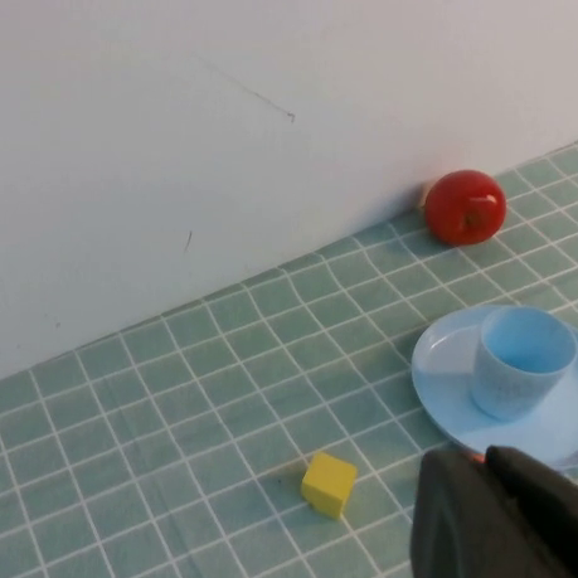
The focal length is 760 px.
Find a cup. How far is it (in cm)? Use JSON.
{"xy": [527, 349], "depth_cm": 71.6}
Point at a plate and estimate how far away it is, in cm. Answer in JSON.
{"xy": [549, 433], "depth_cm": 69.2}
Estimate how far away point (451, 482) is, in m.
0.101
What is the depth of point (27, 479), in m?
0.710
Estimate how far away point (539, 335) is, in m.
0.710
